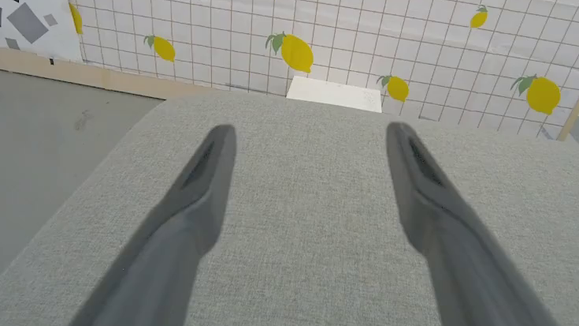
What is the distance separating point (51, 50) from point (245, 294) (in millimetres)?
989

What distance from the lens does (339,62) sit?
2.818 ft

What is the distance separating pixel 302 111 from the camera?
0.405 m

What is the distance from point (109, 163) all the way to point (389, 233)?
0.242m

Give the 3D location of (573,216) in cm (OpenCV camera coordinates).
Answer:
(22.7, 4.3, 31.1)

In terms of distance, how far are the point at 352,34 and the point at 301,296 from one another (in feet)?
2.262

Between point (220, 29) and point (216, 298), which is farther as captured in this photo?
point (220, 29)

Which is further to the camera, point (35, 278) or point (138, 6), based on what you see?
point (138, 6)

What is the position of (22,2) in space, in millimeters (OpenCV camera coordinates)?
(-642, -381, 878)

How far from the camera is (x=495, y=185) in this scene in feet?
1.090

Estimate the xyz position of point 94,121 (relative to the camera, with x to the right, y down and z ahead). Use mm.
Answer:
(-458, -97, 907)

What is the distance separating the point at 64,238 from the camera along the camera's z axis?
0.888 feet

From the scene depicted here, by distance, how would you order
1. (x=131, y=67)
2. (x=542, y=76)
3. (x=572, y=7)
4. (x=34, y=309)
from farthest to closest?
(x=131, y=67), (x=542, y=76), (x=572, y=7), (x=34, y=309)

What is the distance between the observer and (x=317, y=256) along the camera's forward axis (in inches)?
10.22

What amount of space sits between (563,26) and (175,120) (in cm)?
78.6

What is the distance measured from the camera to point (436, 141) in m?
0.379

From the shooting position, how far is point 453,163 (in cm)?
35.1

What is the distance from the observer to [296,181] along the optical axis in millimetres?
313

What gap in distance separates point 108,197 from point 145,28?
27.56 inches

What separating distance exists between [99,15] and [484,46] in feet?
2.851

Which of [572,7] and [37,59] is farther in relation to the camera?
[37,59]

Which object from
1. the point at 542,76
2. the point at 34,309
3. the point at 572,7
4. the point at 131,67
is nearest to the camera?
the point at 34,309

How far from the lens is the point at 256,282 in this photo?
243 mm
